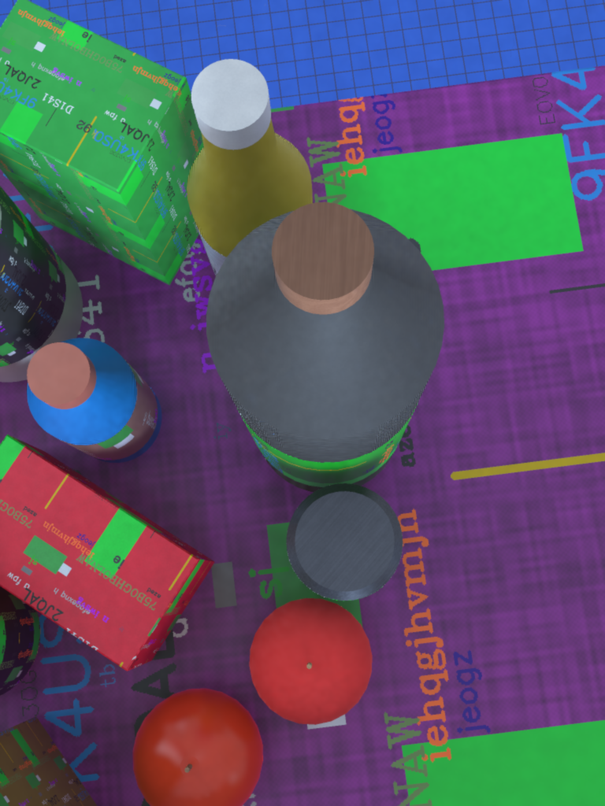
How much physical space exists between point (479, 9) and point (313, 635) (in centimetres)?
116.6

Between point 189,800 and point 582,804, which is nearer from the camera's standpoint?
point 189,800

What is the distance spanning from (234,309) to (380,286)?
0.055 metres

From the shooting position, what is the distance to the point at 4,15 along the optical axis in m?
1.455

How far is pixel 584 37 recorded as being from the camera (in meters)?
1.423

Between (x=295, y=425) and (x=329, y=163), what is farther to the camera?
(x=329, y=163)

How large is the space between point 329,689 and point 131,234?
26.1 cm

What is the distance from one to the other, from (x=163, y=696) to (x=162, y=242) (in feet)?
0.848

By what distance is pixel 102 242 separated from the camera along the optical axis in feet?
1.960

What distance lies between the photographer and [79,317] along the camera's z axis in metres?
0.611

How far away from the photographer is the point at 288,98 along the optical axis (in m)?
1.419

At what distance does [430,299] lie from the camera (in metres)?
0.361

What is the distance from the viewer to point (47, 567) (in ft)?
1.700

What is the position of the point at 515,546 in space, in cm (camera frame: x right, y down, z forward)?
(12.4, 8.3, 58.5)

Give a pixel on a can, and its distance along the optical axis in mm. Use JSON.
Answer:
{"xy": [344, 541], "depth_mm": 455}

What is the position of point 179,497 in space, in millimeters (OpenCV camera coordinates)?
(-73, 56, 595)

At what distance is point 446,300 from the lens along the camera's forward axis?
2.007 ft

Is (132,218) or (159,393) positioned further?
(159,393)
